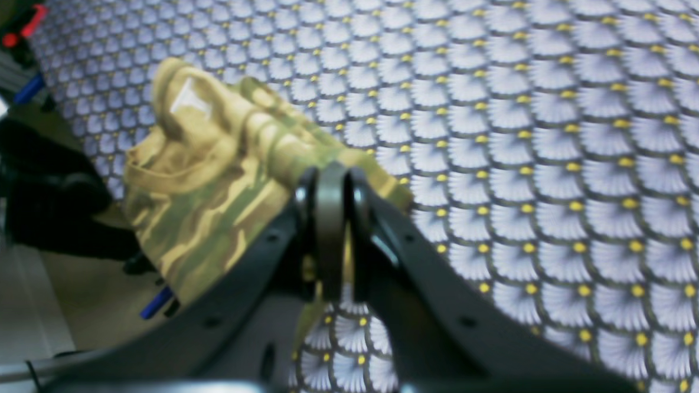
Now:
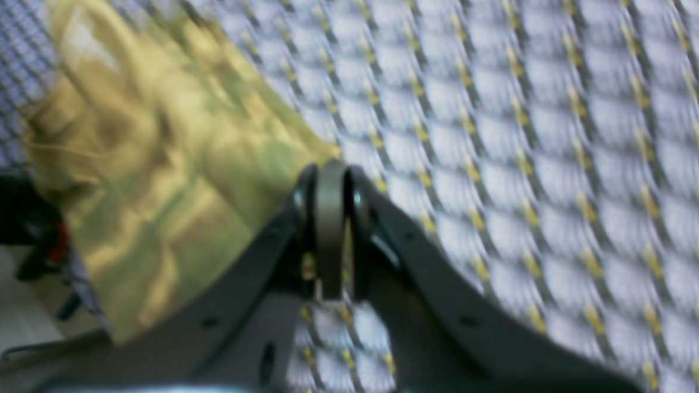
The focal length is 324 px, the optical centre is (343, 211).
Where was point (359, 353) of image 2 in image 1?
hidden
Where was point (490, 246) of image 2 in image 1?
[594, 266]
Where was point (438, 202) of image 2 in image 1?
[541, 223]
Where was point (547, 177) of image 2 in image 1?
[649, 205]
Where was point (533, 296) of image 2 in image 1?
[639, 316]
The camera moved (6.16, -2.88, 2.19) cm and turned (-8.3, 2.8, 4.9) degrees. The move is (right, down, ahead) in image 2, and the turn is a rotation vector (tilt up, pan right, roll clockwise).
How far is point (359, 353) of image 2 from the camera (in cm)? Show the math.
Same point in image 1: hidden, so can't triangulate
Depth: about 21.0 cm
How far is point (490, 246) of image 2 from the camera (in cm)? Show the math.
Same point in image 1: (594, 266)
Lens distortion: small
Without the rotation = (594, 266) rotated by (8.3, -2.8, -4.9) degrees = (569, 198)
Shift in x = 569 - 490 = 79 px
Pixels from centre = 569 - 343 = 226 px
Depth = (focal length * move right - pixels from centre * move ahead) / shift = (324 * 6.16 - 226 * 2.19) / 79 = (1995.84 - 494.94) / 79 = 1500.9 / 79 = 19.0 cm
